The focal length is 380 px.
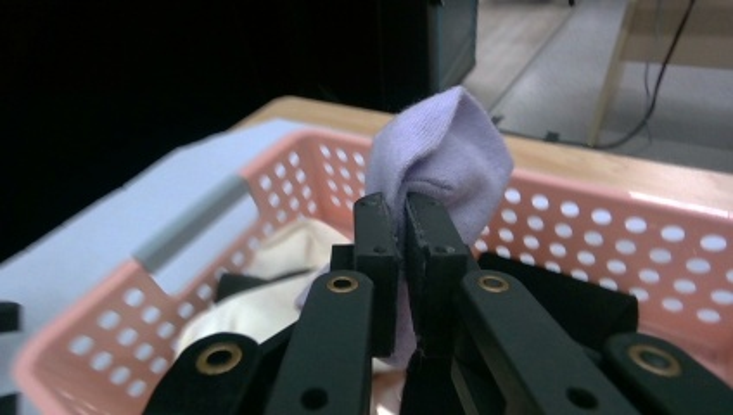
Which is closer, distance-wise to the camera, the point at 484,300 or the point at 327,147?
the point at 484,300

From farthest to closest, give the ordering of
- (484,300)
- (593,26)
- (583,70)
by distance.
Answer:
1. (593,26)
2. (583,70)
3. (484,300)

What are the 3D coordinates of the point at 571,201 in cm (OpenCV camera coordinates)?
(10.8, -0.3, 19.7)

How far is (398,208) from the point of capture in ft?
0.35

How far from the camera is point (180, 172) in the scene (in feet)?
1.48

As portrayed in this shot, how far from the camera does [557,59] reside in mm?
2084

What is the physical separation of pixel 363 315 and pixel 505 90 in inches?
81.48

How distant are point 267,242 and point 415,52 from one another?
127.6cm

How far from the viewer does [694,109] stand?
1.57 meters

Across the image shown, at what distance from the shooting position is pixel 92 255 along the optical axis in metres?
0.36

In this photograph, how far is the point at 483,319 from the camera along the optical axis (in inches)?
2.45

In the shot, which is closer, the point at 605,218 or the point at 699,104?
the point at 605,218

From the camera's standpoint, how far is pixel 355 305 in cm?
6.5

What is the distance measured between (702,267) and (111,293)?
0.29 m

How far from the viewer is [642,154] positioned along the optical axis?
141.4 centimetres

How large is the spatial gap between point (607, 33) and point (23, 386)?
2852 millimetres

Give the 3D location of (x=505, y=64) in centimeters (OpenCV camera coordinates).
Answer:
(80.1, -81.5, 214.6)

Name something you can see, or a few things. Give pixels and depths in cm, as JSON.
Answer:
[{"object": "lilac cloth", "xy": [441, 163], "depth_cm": 10.9}]
